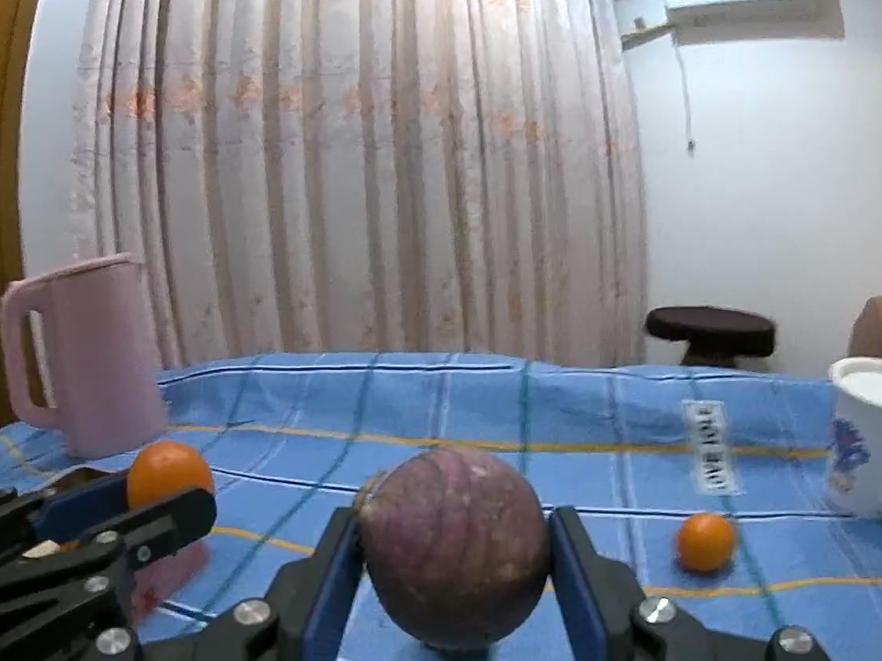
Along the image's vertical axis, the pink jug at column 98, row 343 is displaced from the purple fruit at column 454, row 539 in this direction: up.
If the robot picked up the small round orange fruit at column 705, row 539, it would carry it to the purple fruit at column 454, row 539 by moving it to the left in the frame.
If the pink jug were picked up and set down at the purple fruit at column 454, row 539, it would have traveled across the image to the right.
